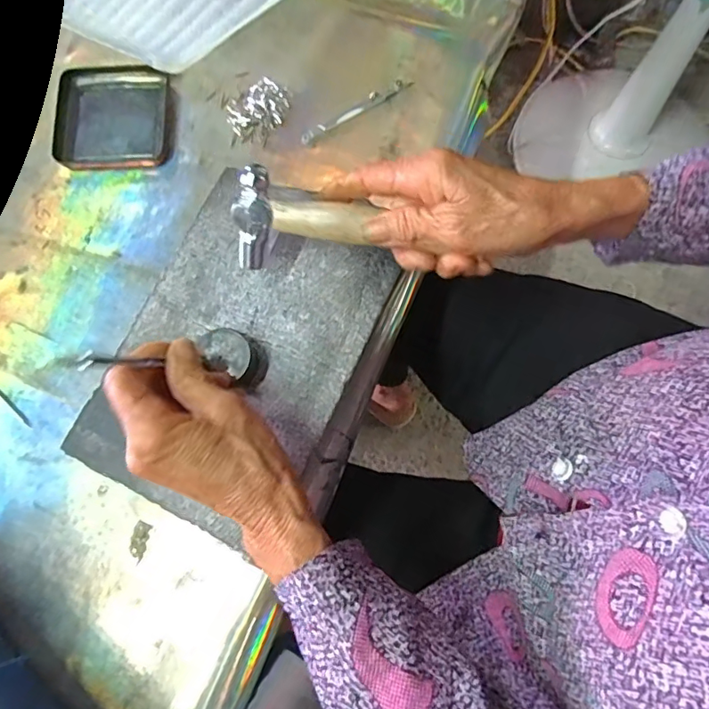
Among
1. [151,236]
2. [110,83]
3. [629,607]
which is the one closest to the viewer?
[629,607]

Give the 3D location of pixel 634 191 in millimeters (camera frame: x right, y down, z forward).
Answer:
(146, -85, 265)

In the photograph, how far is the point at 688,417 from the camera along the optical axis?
0.249m

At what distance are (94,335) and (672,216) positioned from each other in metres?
0.411

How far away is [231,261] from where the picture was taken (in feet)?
1.180

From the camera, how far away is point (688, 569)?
207 mm

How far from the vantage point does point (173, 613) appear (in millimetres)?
355

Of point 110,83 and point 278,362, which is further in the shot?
point 110,83

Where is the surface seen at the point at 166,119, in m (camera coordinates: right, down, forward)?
(-0.175, -0.218, 0.473)

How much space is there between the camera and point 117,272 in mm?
429

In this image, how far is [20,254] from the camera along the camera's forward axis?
442 millimetres

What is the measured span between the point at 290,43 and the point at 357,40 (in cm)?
6.4

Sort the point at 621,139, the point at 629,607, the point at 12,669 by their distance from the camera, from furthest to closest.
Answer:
the point at 621,139 > the point at 12,669 > the point at 629,607

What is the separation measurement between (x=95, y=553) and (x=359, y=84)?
44.5cm

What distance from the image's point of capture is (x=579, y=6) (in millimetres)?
1073

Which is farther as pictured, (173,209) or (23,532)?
(173,209)

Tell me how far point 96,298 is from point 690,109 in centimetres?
120.8

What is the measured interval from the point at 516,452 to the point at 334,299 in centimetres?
17.1

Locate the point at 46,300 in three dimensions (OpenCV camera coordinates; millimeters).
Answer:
(-258, -45, 427)

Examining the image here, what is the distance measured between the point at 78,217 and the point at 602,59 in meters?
1.124

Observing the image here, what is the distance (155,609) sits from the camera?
1.169ft

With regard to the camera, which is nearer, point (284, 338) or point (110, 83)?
point (284, 338)

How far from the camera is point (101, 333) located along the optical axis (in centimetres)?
41.3
